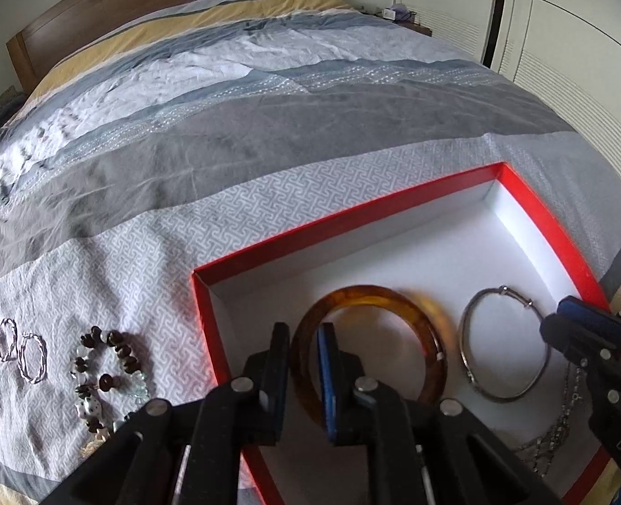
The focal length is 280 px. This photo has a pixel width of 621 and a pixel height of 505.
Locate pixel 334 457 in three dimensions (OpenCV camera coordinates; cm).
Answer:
(1.1, 9.2, 10.0)

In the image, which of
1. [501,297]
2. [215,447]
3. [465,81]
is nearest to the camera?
[215,447]

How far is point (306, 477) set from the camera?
95 millimetres

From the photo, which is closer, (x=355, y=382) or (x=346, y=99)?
(x=355, y=382)

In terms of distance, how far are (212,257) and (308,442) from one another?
115 millimetres

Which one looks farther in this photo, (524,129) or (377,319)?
(524,129)

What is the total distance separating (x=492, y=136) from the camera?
228 mm

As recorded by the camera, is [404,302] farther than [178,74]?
No

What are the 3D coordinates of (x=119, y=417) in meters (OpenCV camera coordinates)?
(-0.104, 0.090, 0.106)

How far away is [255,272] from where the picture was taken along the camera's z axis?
0.132 meters

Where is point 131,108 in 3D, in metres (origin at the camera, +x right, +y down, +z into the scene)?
(-0.275, -0.225, 0.324)

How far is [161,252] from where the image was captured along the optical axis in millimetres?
161

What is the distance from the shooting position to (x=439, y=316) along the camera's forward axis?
137 mm

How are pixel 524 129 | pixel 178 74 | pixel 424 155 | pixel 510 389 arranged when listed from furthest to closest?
pixel 178 74 > pixel 524 129 > pixel 424 155 > pixel 510 389

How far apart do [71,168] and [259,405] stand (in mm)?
357

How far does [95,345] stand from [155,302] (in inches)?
2.07

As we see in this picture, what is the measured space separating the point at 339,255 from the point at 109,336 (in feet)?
0.462

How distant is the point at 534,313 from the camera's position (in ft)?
0.436

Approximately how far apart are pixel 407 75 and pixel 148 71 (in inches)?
20.78

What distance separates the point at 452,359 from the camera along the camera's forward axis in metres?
0.125

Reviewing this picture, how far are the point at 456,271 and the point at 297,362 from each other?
10.7 centimetres

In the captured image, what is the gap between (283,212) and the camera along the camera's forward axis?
0.177 m

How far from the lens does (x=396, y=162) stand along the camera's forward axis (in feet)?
0.650
